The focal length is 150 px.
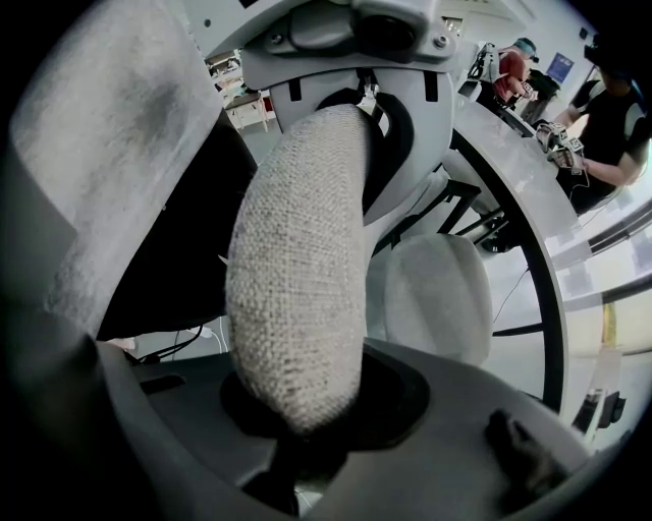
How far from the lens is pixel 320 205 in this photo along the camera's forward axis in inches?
2.67

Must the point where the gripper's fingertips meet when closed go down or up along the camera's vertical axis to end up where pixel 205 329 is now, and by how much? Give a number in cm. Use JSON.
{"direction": "down", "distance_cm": 38.8}

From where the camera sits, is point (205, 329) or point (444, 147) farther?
point (205, 329)

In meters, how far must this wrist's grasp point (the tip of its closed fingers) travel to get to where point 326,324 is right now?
0.053

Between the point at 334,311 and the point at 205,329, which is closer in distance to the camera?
the point at 334,311

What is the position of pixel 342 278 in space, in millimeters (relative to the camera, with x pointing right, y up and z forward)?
(6, -8, 70)

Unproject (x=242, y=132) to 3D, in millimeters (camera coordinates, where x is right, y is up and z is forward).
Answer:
(-1129, 1681, 1514)

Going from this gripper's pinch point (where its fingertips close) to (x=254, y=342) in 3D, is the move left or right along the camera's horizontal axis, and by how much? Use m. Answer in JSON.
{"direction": "left", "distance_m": 0.022}

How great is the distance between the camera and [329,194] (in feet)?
0.232

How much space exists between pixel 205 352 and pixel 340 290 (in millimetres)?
1192

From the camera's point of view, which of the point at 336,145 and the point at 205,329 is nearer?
the point at 336,145

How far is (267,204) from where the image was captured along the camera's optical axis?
0.060m

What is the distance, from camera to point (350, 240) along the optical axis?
0.076 metres

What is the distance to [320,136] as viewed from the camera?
70 mm

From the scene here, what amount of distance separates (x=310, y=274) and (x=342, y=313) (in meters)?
0.024

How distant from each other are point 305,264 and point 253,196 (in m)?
0.039

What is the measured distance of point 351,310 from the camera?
0.070 m

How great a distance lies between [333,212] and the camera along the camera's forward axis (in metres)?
0.071

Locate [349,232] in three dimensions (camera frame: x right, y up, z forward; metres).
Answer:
(0.011, 0.014, 0.077)

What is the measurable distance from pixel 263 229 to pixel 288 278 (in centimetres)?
2.2

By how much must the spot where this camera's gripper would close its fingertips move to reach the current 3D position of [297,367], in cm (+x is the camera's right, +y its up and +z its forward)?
(-0.5, 1.1, -5.4)

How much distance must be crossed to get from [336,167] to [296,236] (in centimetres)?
4.4

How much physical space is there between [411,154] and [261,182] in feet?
0.254

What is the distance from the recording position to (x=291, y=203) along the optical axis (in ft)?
0.205

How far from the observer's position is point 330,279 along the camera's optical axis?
0.217ft
